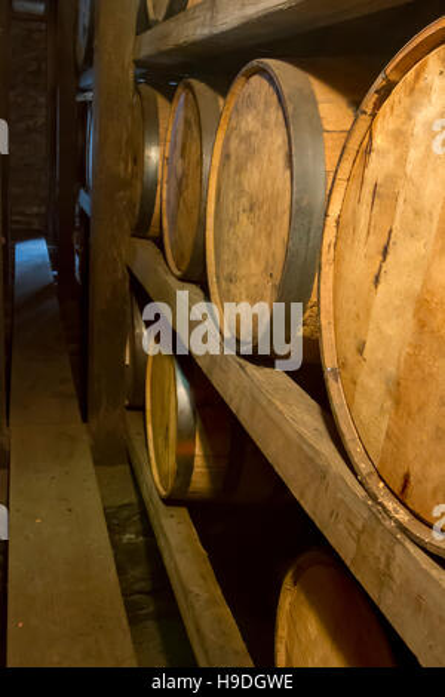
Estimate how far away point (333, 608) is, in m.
1.335
